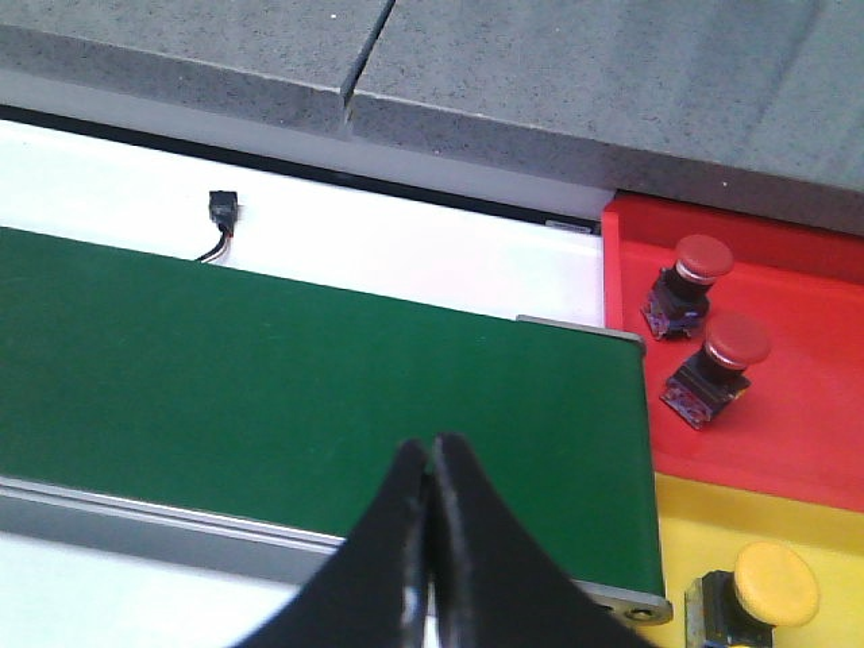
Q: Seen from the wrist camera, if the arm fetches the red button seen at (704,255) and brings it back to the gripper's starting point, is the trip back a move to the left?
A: yes
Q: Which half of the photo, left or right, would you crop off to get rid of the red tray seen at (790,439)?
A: right
